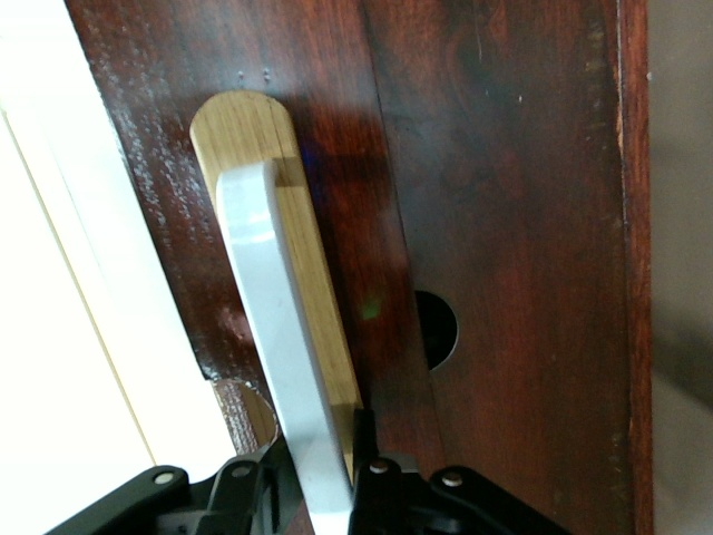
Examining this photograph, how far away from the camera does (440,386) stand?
0.680 ft

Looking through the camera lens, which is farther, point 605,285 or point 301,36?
point 605,285

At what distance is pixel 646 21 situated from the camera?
0.161 m

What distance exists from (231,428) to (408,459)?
0.371ft

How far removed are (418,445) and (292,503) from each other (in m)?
0.057

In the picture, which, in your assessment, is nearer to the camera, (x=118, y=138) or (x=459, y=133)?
(x=118, y=138)

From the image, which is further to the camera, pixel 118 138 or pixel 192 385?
pixel 192 385

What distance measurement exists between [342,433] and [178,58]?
0.126 metres

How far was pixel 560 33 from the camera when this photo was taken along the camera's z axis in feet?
0.529

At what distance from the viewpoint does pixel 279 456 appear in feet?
0.408

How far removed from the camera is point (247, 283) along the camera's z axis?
109 mm

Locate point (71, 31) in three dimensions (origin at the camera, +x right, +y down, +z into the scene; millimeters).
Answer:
(-104, -88, 156)

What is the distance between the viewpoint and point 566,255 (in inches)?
7.47

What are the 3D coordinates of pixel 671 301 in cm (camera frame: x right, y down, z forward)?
(13.4, 1.2, 18.5)

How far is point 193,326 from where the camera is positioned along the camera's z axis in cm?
14.7

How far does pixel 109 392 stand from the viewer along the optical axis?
203 millimetres

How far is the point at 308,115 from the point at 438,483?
0.107 m

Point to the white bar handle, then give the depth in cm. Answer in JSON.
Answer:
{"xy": [279, 357], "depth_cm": 11.5}
